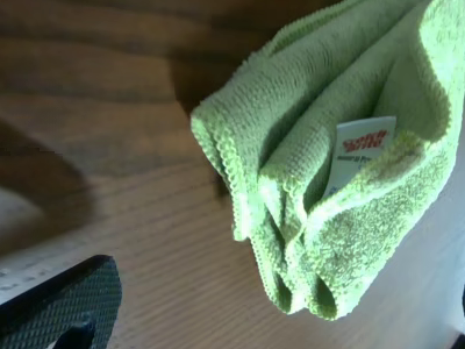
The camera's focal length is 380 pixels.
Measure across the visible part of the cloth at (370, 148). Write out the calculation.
Actual size ≈ 9.3 cm
Opposite edges: (309, 16), (408, 229)
Apparent size = √((408 − 309)² + (229 − 16)²) = 235 px
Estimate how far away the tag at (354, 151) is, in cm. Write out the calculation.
Actual size ≈ 1.3 cm
Opposite edges: (337, 132), (365, 163)
Apparent size = √((365 − 337)² + (163 − 132)²) = 42 px
Depth = focal length × actual size / apparent size = 380 × 1.3 / 42 = 11.8 cm
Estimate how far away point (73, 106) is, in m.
0.096
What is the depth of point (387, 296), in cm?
29.3
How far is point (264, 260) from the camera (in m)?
0.149
